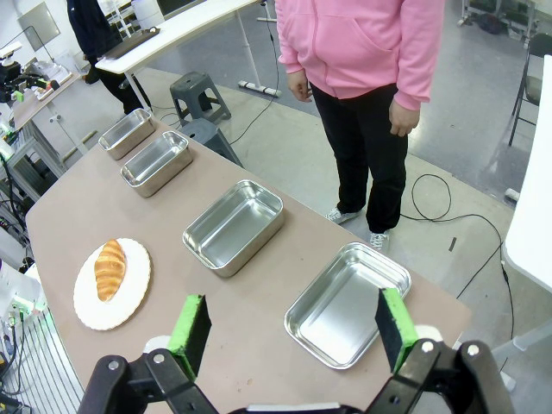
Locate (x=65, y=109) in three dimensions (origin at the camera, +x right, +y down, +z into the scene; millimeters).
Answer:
(-3171, -1586, 3728)

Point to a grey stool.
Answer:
(203, 134)

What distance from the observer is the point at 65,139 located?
3109 millimetres

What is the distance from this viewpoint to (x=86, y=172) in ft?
2.945

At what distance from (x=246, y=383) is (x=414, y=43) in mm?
751

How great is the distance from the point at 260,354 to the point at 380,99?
0.731m

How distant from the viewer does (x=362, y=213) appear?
163.3 cm

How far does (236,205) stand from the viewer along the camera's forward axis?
64.0 cm

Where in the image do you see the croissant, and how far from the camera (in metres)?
(109, 268), 0.585 metres

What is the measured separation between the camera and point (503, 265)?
1252 mm

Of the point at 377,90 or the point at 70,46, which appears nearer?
the point at 377,90

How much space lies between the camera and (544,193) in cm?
49.9

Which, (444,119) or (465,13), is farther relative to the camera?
(465,13)

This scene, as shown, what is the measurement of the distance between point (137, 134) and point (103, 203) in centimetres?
24.9

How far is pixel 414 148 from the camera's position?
1.817 metres

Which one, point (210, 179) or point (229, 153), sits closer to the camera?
point (210, 179)

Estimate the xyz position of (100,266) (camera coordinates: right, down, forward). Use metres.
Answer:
(-0.377, 0.111, 0.585)

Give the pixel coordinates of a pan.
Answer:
[350, 301]

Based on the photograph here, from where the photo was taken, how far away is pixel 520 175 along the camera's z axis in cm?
150.9

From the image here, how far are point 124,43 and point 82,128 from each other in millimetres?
1886
